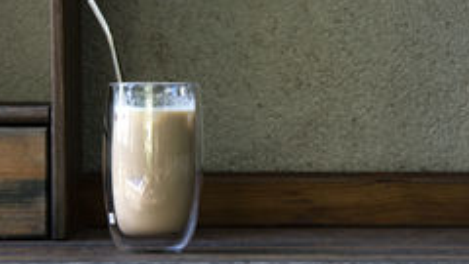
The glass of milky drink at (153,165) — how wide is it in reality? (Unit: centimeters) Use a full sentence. Edge to edge, the glass of milky drink at (153,165) spans 7.9 centimeters.
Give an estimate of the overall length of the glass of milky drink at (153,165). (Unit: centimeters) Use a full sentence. The longest visible dimension of the glass of milky drink at (153,165) is 13.8 centimeters.
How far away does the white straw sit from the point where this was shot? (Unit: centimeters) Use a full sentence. The white straw lies at roughly 107.2 centimeters from the camera.
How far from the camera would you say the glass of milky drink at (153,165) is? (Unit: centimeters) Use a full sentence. In camera coordinates, the glass of milky drink at (153,165) has a depth of 103.2 centimeters.
